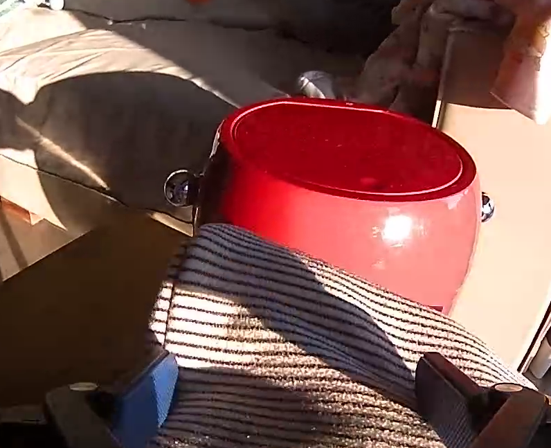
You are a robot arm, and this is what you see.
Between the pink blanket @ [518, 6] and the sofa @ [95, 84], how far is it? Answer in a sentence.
A straight line from the sofa @ [95, 84] to the pink blanket @ [518, 6] would be 28.7 inches long.
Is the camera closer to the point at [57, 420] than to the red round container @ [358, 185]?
yes
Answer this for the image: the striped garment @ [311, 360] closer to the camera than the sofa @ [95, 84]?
yes
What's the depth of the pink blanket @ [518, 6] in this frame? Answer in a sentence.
The picture puts the pink blanket @ [518, 6] at a depth of 20.1 inches.
